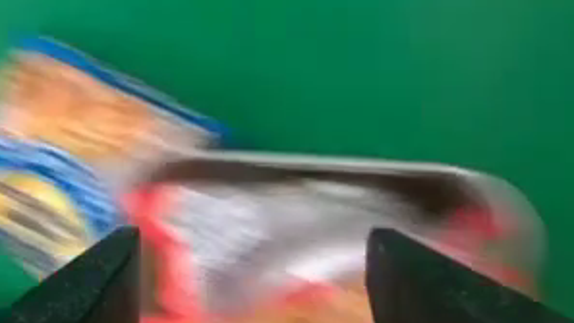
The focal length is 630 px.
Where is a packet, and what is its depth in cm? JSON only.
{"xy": [74, 130], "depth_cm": 29.6}
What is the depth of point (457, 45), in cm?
27.7
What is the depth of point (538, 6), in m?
0.266
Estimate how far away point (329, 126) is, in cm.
29.4
